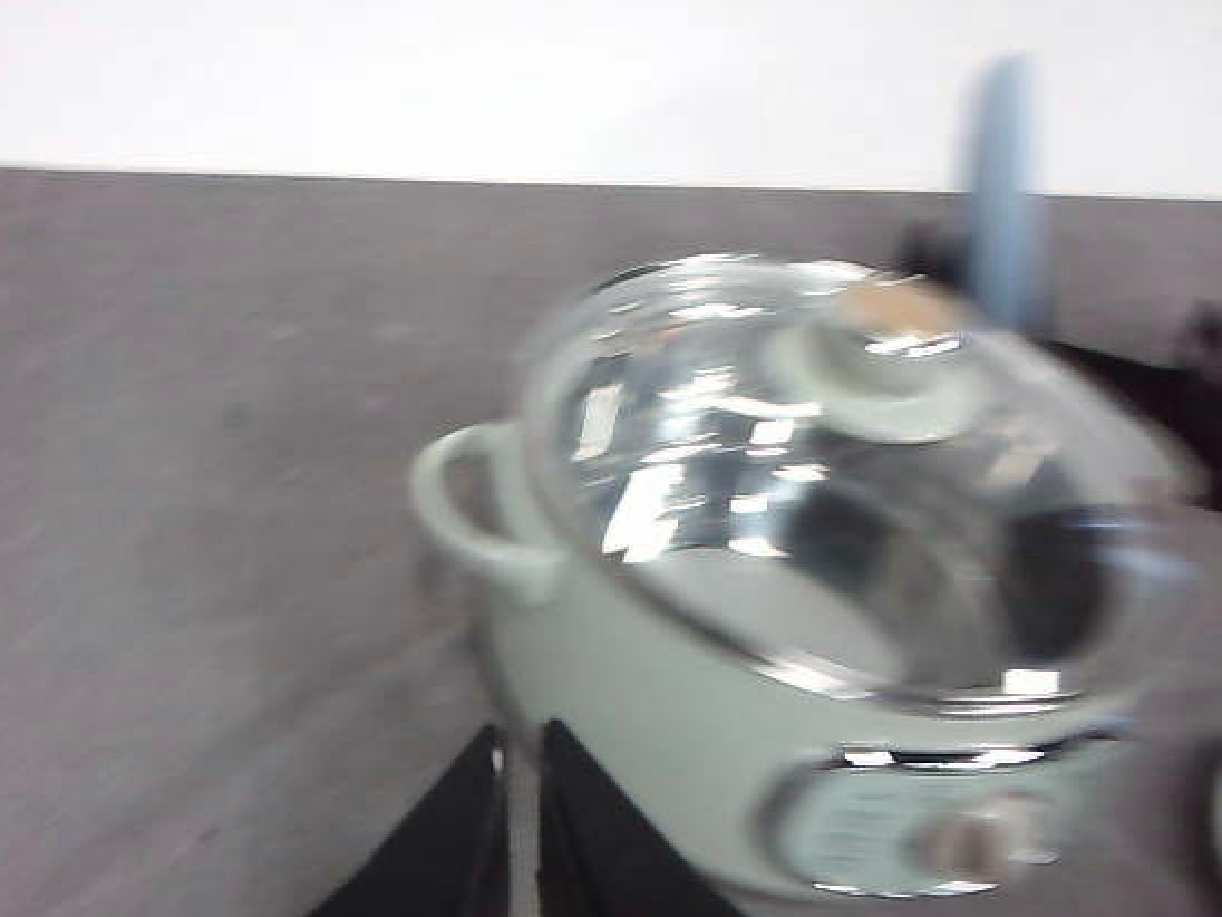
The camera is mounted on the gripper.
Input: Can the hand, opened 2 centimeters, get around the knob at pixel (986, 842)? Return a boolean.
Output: False
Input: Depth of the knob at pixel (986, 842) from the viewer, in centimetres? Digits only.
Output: 30.8
